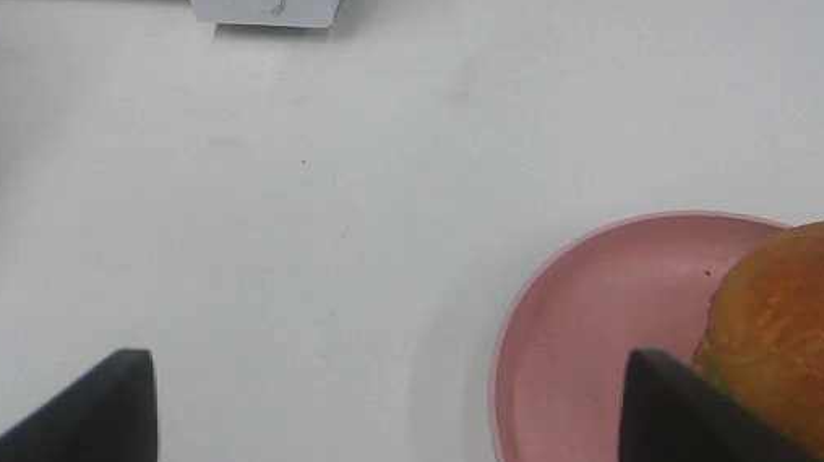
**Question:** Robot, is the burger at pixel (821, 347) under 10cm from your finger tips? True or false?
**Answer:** false

